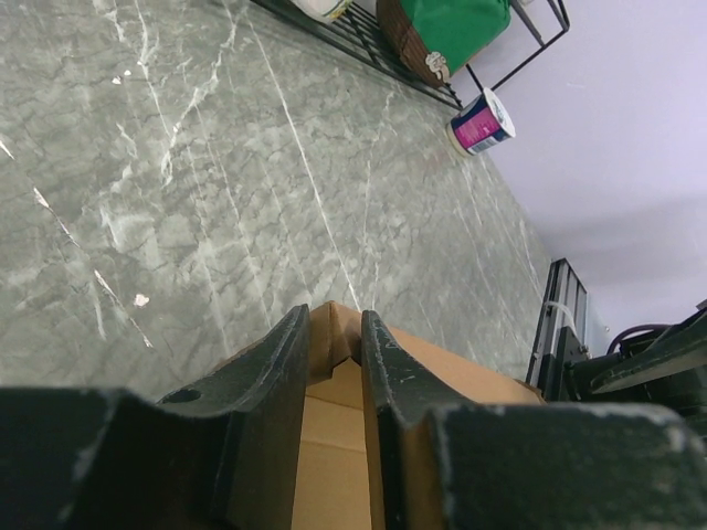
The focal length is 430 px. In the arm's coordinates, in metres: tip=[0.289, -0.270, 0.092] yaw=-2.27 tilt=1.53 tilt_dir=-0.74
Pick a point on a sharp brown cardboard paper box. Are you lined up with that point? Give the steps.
Sharp brown cardboard paper box: pixel (333, 472)
Spot straight below the gripper: (334, 319)
Offset right in the picture ≈ 0.073 m
Offset up in the picture ≈ -0.028 m
Picture right, in the arm's axes = (cos(yaw), sin(yaw)) = (cos(-2.27), sin(-2.27)) = (-0.644, -0.765)
Picture up, in the arm's axes = (-sin(yaw), cos(yaw)) = (0.765, -0.644)
Move = offset right × picture right + offset up × picture up = 0.073 × (-0.644, -0.765) + (-0.028) × (0.765, -0.644) = (-0.068, -0.038) m
Target = tip + move = (0.289, -0.270) + (-0.068, -0.038) = (0.221, -0.308) m
Distance to move = √((-0.068)² + (-0.038)²) = 0.078 m
Lined up (within 0.02 m)? 0.078 ≥ 0.02, so no
